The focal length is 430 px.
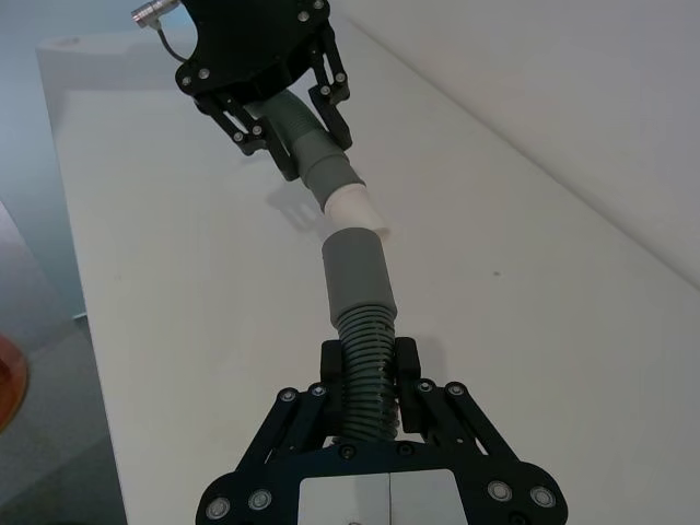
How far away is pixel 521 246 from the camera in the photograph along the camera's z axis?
1.342 feet

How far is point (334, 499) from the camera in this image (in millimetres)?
100

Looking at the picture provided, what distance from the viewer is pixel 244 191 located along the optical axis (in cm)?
40.9

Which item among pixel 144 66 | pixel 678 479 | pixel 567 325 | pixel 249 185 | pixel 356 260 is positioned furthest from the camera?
pixel 144 66

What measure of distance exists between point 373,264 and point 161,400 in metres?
0.179

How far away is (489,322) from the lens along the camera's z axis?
347 millimetres

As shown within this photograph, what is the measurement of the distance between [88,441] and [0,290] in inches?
19.38

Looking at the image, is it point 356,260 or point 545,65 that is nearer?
point 356,260

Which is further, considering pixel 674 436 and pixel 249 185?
pixel 249 185

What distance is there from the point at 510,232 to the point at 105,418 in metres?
1.062

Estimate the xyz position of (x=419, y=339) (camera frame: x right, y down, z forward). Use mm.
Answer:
(51, 59, 328)

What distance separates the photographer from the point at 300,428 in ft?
0.438

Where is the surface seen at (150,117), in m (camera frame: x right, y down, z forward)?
(-0.225, -0.162, 0.476)

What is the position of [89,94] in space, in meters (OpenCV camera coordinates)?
(-0.306, -0.196, 0.495)

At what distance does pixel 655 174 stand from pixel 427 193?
0.706ft

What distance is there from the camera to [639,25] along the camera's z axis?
14.38 inches

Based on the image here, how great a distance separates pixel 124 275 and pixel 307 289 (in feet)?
0.466

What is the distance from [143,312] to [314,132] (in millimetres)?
190

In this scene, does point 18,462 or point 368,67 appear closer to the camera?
point 368,67

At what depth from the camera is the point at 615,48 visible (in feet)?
1.278

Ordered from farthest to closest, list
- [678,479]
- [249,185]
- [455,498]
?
1. [249,185]
2. [678,479]
3. [455,498]

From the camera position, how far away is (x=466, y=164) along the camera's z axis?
1.597ft

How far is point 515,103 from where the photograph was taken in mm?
510
